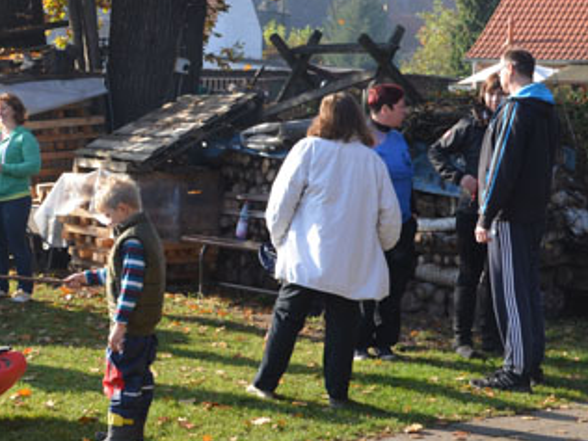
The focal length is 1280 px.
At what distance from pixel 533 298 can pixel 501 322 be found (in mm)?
274

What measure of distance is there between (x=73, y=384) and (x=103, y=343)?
1567 mm

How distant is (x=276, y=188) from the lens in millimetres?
7634

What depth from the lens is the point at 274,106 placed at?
42.9 feet

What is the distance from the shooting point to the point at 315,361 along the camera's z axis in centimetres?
931

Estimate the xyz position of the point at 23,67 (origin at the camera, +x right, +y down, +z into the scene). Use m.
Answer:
(-3.27, -1.84, 15.25)

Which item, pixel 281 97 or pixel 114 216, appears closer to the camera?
pixel 114 216

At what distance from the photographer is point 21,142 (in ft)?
36.4

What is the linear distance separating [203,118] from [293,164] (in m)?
5.28

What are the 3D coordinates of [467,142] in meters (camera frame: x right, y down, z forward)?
(1.30, -0.59, 9.78)

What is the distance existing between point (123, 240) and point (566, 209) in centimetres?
625

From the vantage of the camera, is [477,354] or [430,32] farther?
[430,32]

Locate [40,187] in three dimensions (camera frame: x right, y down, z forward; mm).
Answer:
(-2697, -352, 13488)

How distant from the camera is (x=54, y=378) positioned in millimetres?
8264

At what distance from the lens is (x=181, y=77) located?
14.7 m

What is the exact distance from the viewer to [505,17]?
1826 inches

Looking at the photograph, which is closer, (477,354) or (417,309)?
(477,354)

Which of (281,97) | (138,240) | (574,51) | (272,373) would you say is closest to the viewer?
(138,240)

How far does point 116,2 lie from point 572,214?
589cm

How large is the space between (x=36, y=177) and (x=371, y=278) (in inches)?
291

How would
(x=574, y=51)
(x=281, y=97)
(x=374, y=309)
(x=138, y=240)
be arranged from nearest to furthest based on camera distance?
(x=138, y=240), (x=374, y=309), (x=281, y=97), (x=574, y=51)

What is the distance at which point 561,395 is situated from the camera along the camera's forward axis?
862 centimetres

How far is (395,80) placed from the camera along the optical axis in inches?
549
